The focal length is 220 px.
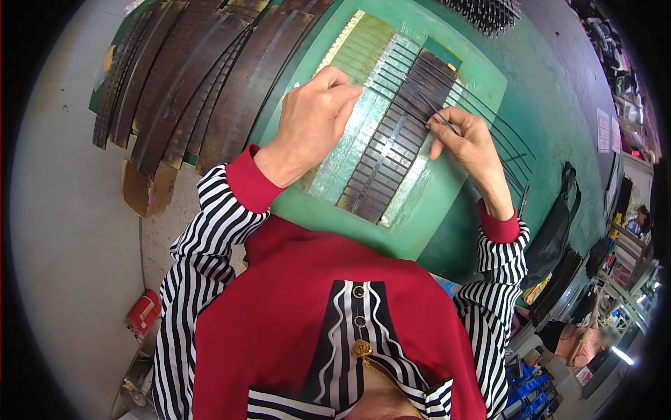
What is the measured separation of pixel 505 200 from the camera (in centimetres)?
21.0

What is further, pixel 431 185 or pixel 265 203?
pixel 431 185

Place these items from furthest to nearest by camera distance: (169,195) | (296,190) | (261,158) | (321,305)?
(169,195) > (296,190) > (261,158) > (321,305)

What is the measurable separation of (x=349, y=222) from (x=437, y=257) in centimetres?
18.3

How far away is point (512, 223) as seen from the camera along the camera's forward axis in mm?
224

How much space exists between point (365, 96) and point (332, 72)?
0.07 metres

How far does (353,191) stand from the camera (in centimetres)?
29.2

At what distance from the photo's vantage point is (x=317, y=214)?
0.30m

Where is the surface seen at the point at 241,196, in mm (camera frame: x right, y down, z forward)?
(-105, -16, 211)

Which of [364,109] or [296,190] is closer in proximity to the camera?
[364,109]

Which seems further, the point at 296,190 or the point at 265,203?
the point at 296,190

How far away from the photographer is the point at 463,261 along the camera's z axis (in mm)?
365

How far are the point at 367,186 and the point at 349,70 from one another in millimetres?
159

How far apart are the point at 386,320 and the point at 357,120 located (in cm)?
23.7

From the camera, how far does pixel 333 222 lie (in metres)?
0.31

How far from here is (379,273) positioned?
21.8 cm

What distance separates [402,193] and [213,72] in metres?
0.32

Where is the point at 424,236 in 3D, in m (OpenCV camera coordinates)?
(0.138, 0.040, 0.333)

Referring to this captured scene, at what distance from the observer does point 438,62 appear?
232mm

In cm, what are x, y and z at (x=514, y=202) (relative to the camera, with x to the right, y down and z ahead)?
(35.6, -1.8, 33.2)

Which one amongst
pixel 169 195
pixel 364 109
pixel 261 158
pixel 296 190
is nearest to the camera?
pixel 261 158

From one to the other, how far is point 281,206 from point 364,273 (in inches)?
5.94

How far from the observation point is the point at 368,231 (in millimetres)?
317
